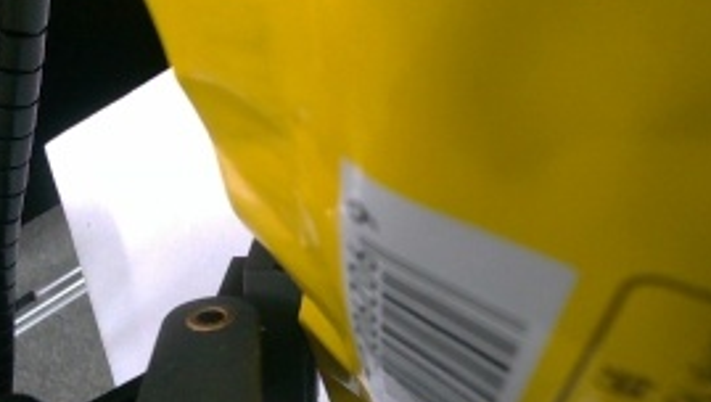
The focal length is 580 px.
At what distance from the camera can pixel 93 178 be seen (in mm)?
353

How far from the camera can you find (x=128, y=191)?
1.101 ft

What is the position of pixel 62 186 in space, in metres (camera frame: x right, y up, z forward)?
(-0.183, 0.009, 0.357)

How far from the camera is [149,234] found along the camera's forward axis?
30.9 centimetres

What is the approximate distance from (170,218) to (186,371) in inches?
9.84

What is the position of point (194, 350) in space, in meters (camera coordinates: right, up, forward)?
(-0.022, -0.021, 0.079)

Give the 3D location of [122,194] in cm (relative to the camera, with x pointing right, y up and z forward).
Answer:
(-13.6, 0.4, 33.5)

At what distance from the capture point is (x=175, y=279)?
28.4 cm

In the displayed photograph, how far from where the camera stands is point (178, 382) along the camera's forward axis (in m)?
0.073

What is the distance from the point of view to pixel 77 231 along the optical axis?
0.328 meters

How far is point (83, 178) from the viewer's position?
1.167ft

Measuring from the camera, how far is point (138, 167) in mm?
346

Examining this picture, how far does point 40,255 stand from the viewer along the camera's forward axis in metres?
1.298
